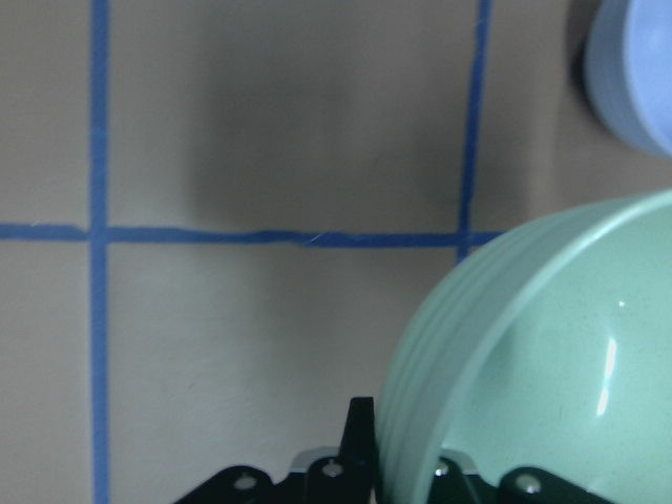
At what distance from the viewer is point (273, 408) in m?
0.335

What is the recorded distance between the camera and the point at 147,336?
1.013 feet

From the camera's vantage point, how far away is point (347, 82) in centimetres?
31.5

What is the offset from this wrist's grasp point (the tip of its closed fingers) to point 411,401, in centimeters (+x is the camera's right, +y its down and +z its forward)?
(0.6, -2.1, -3.9)

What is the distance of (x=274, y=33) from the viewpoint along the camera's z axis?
30.0 centimetres

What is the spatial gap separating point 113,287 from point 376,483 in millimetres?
234

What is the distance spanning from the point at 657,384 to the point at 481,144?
8.04 inches

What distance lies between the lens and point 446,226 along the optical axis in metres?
0.347

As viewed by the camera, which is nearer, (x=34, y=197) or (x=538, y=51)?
(x=34, y=197)

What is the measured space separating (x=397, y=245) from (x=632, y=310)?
0.585 feet

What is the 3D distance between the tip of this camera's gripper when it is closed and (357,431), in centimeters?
2.8

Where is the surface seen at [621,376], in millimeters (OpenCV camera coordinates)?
(108, 47, 185)

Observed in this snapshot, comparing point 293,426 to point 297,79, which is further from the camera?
point 293,426

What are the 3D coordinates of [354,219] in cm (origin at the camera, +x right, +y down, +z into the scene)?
(1.1, -2.3, 33.0)

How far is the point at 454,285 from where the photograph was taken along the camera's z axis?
0.142 meters

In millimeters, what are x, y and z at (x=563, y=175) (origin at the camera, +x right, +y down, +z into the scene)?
(167, -58, 361)

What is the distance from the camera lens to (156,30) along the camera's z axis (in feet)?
0.932

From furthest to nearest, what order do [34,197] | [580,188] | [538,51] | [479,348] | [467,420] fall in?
[580,188]
[538,51]
[34,197]
[467,420]
[479,348]

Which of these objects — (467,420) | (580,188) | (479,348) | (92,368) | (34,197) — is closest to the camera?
(479,348)

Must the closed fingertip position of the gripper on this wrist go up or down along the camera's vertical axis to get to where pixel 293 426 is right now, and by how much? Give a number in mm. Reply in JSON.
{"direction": "down", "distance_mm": 64}

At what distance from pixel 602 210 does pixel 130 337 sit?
0.277 m

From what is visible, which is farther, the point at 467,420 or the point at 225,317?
the point at 225,317

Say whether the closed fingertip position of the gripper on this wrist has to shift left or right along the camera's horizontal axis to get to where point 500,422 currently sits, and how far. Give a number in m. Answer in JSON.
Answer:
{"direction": "right", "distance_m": 0.048}

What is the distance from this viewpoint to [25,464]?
0.995 feet

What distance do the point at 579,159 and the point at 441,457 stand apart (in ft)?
1.020

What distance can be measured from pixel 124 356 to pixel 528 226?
26.1cm

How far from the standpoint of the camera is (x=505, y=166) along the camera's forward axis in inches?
13.76
